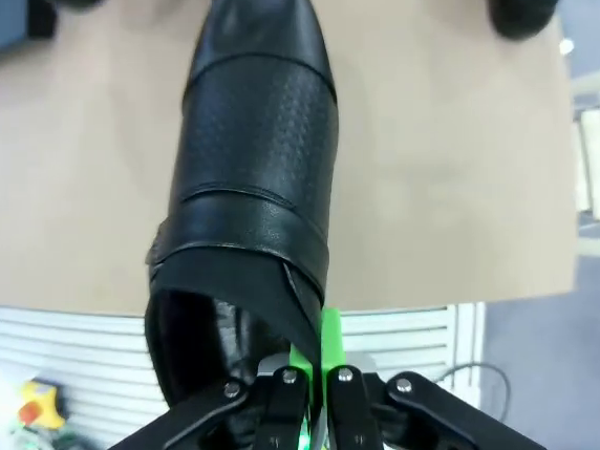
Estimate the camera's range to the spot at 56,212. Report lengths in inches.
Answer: about 16.2 inches
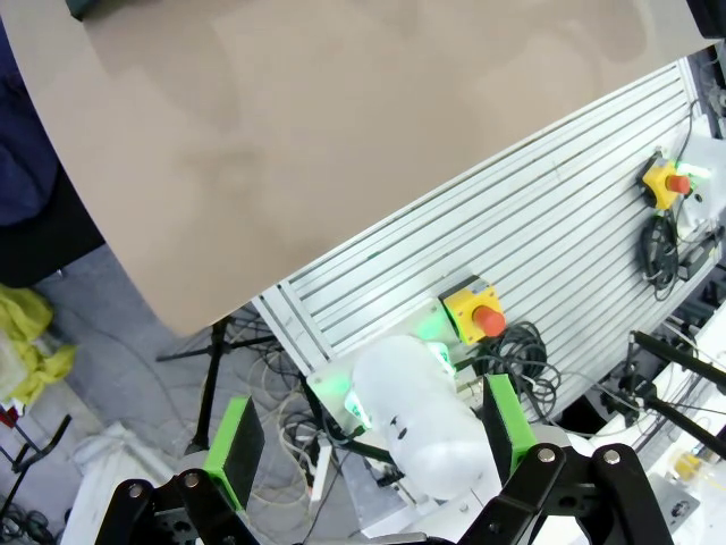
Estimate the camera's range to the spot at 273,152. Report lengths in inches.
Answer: about 15.4 inches
